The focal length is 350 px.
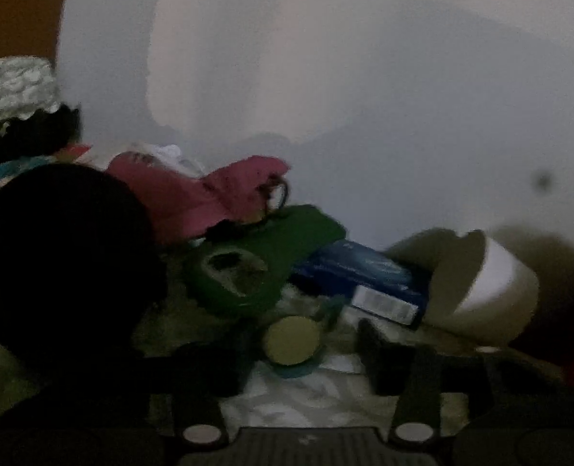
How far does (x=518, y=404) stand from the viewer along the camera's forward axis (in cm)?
5.6

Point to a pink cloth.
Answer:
(206, 189)

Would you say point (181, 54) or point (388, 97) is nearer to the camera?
point (388, 97)

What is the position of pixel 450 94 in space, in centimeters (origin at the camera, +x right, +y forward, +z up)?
(9.4, 18.7, 8.2)

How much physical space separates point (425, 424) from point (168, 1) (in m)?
0.30

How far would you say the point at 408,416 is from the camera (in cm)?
6.0

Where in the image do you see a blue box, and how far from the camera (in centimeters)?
(363, 277), 18.0 centimeters

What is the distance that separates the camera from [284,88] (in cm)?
22.7

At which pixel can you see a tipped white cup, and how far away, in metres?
(476, 281), 0.157 metres

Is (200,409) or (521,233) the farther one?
(521,233)

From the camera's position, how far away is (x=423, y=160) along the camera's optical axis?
0.21 m

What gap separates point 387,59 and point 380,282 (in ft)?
0.43

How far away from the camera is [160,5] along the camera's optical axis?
0.24 metres

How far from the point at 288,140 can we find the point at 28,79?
220 mm

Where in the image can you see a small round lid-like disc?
(291, 339)

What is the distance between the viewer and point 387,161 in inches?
8.59

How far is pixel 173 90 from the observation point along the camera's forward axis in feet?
0.85

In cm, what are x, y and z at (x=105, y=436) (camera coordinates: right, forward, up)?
(-3.3, 5.2, -3.6)

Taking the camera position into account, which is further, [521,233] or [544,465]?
[521,233]

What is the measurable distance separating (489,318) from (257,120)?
191mm

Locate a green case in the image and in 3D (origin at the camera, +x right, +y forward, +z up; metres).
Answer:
(254, 262), at (-0.014, 0.158, -0.013)

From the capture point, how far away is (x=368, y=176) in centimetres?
22.7
